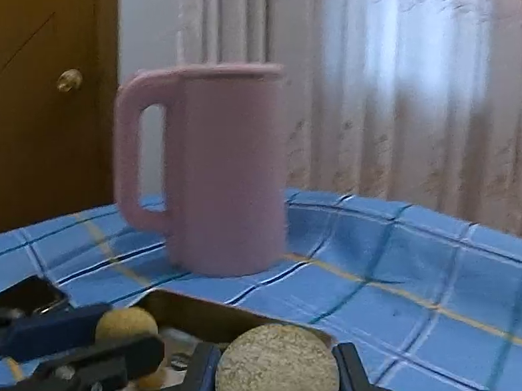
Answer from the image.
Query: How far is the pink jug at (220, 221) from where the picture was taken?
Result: Maybe 41 cm.
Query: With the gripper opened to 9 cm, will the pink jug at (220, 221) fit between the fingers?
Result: No.
